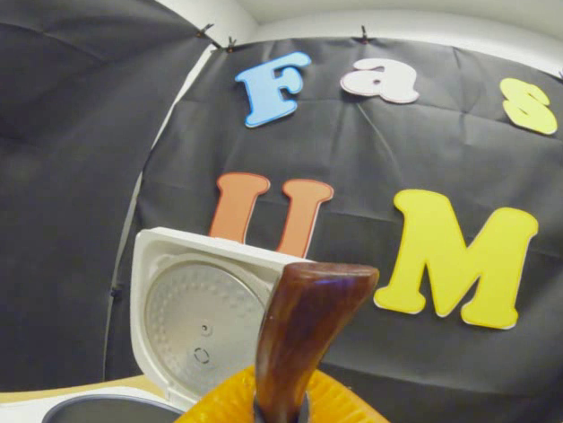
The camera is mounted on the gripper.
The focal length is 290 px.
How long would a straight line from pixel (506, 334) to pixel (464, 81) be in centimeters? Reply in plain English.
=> In the real scene, pixel (506, 334) and pixel (464, 81) are separated by 82.6 cm, point to point.
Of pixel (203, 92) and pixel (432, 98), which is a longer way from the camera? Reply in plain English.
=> Looking at pixel (203, 92) and pixel (432, 98), the one further back is pixel (203, 92).
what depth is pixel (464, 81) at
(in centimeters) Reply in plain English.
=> The z-distance from the camera to pixel (464, 81) is 69.5 cm.
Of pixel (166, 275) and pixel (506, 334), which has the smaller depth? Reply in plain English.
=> Out of pixel (166, 275) and pixel (506, 334), closest to the camera is pixel (166, 275).
